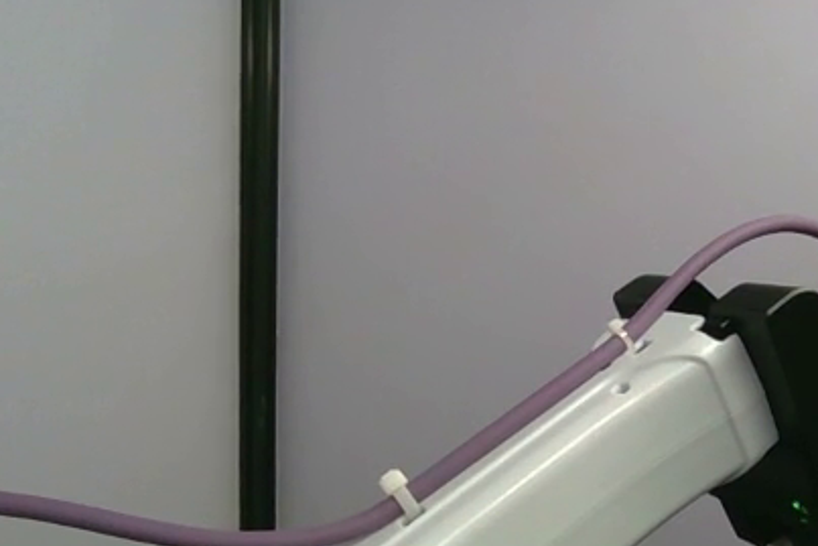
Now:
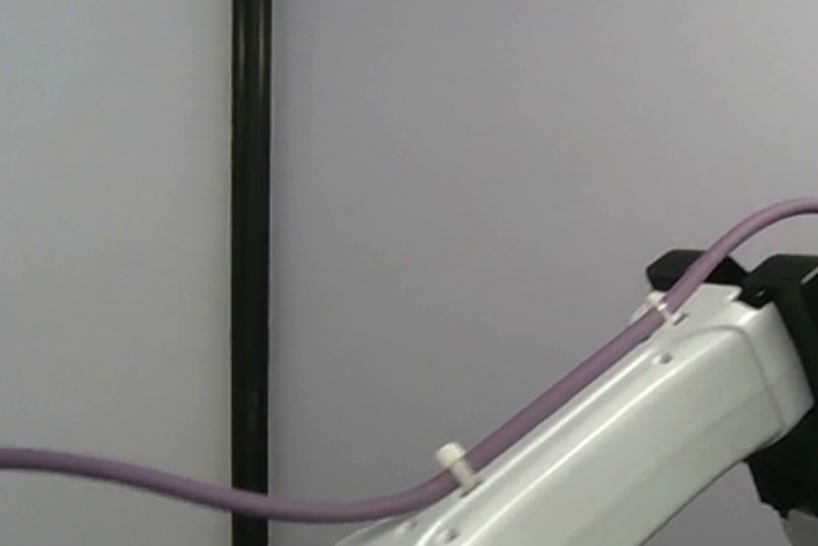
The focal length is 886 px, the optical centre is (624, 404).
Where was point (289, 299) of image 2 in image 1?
[295, 301]
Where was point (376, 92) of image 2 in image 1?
[382, 94]
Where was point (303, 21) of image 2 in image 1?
[309, 24]
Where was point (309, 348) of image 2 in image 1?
[315, 350]
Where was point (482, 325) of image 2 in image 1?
[487, 327]
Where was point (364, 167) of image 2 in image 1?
[370, 169]
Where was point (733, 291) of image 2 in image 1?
moved
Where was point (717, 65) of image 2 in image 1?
[722, 67]
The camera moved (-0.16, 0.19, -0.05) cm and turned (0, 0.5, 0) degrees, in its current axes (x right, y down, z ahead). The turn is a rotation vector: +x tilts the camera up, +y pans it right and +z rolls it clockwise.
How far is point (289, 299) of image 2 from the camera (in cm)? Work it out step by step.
Same point in image 1: (295, 301)
Lens distortion: small
Without the rotation = (295, 301) rotated by (0, -0.5, 0) degrees = (286, 301)
Parallax in x = 286 - 289 = -3 px, too small to triangulate
Estimated depth: about 97.0 cm
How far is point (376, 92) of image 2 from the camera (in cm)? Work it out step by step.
Same point in image 1: (382, 94)
Lens distortion: small
Without the rotation = (382, 94) rotated by (0, -0.5, 0) degrees = (374, 93)
Parallax in x = 374 - 376 = -2 px, too small to triangulate
Estimated depth: about 90.2 cm
